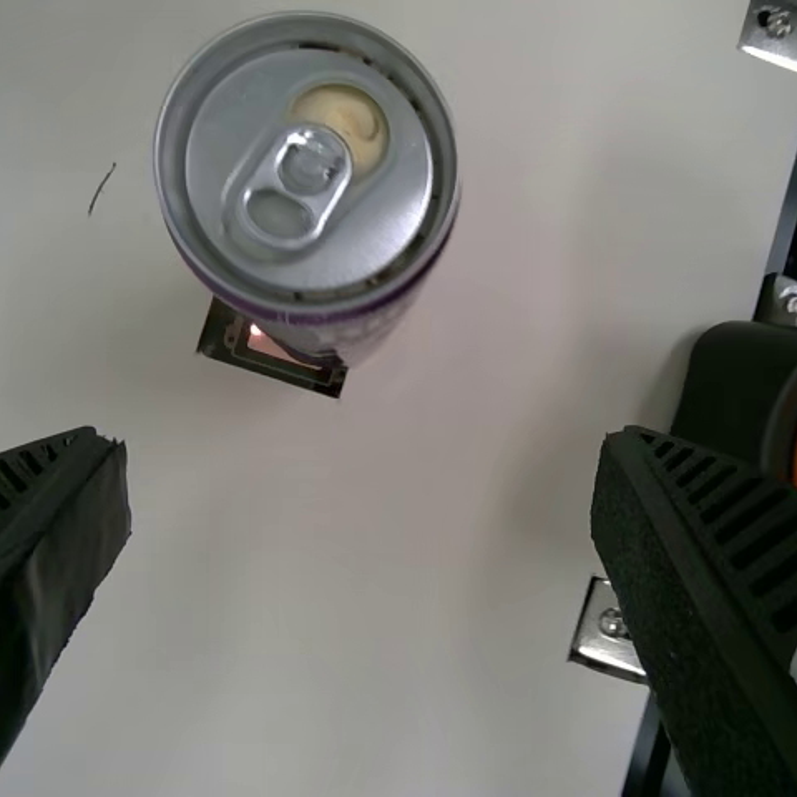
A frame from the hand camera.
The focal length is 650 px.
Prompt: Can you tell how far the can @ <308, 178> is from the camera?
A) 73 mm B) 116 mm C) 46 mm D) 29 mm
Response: B

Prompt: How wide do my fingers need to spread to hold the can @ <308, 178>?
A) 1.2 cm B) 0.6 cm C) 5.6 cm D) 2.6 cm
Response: C

